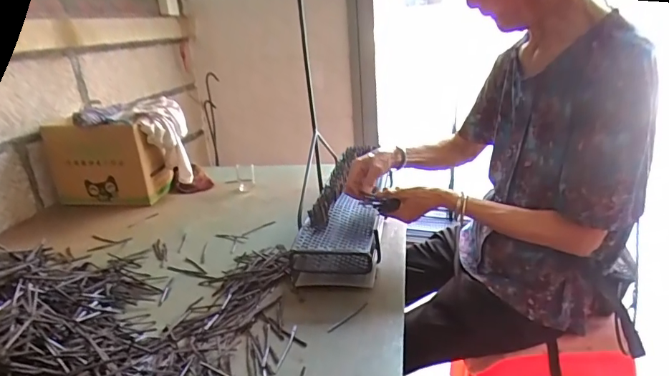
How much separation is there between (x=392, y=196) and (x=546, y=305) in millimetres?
338

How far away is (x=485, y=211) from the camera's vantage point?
2.584 ft

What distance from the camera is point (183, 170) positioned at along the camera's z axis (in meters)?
1.400

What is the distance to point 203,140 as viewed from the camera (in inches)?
92.89

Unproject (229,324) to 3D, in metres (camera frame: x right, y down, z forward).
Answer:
(-0.176, 0.229, 0.756)

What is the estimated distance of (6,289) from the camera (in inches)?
24.00

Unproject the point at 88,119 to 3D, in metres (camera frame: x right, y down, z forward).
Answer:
(-0.662, -0.184, 1.211)

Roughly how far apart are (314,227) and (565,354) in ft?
1.797

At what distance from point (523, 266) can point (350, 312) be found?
0.338m

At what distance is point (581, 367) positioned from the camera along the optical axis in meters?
0.889

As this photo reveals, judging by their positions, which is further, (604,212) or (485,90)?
(485,90)

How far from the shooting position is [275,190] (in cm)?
141.3

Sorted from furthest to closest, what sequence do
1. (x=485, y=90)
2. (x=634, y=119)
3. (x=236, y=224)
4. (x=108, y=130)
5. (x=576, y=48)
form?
(x=108, y=130) → (x=236, y=224) → (x=485, y=90) → (x=576, y=48) → (x=634, y=119)

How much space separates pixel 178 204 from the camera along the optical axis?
1326 mm

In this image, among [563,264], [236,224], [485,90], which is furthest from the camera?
[236,224]

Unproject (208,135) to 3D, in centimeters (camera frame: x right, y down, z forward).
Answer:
(-64.7, -27.1, 231.8)

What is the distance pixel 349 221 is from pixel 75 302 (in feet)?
1.643

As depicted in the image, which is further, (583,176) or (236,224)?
(236,224)

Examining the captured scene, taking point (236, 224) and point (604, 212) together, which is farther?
point (236, 224)

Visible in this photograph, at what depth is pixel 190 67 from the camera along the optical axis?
2.410m

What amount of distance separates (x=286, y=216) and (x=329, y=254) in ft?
1.430

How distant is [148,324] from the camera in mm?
783

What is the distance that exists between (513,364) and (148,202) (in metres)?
1.075
